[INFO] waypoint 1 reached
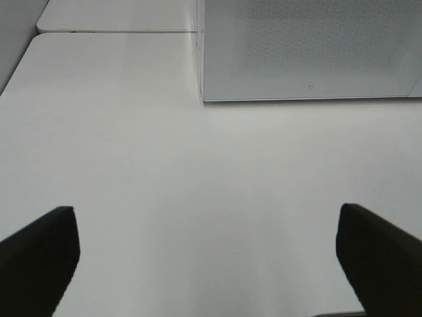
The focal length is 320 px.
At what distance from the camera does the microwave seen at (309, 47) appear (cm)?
45.8

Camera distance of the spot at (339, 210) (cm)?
41.0

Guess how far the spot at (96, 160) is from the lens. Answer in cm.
46.3

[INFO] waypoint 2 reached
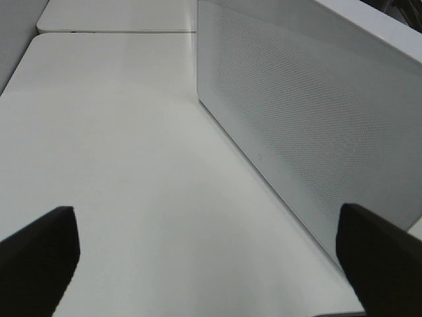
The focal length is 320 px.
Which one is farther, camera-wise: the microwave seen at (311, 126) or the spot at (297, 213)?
spot at (297, 213)

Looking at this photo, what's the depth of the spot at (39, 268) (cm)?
9.5

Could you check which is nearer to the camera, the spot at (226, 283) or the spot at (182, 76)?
spot at (226, 283)

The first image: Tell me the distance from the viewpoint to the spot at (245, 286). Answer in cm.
34.9

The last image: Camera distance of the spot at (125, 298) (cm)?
34.1

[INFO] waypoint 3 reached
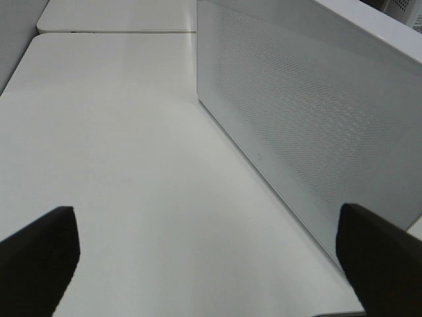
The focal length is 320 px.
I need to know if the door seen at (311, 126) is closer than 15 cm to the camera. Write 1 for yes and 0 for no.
0

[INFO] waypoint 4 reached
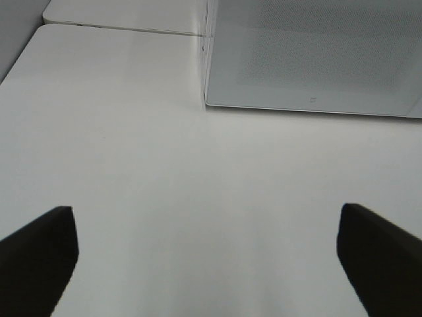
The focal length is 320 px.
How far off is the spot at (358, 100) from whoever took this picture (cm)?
51.9

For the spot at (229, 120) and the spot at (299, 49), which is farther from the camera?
spot at (229, 120)

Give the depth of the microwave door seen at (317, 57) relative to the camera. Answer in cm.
46.0

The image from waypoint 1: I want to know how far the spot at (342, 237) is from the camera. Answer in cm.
11.8

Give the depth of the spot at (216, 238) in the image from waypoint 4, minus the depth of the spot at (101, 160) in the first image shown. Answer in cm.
-7.2

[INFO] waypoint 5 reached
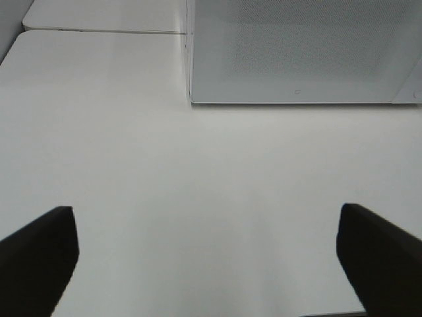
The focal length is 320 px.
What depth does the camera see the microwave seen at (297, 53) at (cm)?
44.6

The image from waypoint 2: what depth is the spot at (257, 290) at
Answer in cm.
34.6

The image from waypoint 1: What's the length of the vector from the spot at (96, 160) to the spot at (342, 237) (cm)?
40.3

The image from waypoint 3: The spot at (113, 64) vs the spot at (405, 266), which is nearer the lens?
spot at (405, 266)

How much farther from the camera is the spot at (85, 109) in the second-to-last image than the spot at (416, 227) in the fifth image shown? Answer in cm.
12.3

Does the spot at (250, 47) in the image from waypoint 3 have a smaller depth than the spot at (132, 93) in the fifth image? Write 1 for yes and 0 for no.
1

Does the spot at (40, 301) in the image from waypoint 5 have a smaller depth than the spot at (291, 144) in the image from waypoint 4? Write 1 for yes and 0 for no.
1

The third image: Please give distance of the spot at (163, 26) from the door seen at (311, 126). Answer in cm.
49.8

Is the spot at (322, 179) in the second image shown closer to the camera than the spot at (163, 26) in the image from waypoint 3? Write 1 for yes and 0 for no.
1

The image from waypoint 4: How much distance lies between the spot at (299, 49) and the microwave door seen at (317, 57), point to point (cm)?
3.0

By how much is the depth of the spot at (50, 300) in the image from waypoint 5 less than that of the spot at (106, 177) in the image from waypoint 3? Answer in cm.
34.0

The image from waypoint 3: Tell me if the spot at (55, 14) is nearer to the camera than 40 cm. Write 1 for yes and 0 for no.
0

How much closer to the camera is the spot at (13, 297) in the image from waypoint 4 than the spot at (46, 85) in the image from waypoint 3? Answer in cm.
48.9

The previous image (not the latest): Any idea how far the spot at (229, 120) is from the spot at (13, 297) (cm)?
45.8

